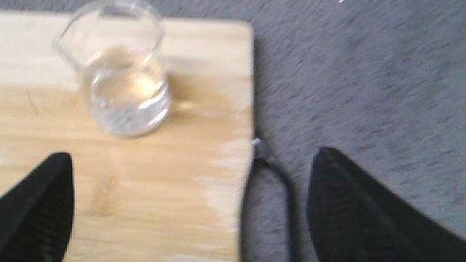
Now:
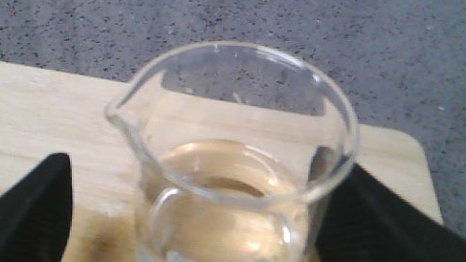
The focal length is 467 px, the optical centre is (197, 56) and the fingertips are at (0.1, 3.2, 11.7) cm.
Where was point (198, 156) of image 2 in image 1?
[104, 57]
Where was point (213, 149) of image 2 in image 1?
[111, 51]
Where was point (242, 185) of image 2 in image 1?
[129, 63]
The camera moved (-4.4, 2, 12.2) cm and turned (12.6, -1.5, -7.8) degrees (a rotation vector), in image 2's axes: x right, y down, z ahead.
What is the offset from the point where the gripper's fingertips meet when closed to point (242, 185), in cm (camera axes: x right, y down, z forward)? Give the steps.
Same point in image 1: (129, 63)
Lens distortion: small
Corrected for the turn = (129, 63) rotated by (-12.6, 1.5, 7.8) degrees = (132, 158)
Shift in x = 132 - 242 = -110 px
Pixels from centre = 132 - 197 = -65 px
Depth = (focal length × move right - pixels from centre × move ahead) / shift = (467 × (-4.4) - (-65) × 12.2) / (-110) = (-2054.8 - (-793)) / (-110) = -1261.8 / (-110) = 11.5 cm
Right of the camera = (x - centre x) × depth / focal length = (242 - 197) × 11.5 / 467 = 1.1 cm
Down from the camera = (y - centre y) × depth / focal length = (185 - 56) × 11.5 / 467 = 3.2 cm
From the fingertips = (right, down, depth) - fingertips = (1.1, 3.2, 11.5) - (0.1, 3.2, 11.7) = (1.0, 0.0, -0.2) cm
Between the fingers? yes
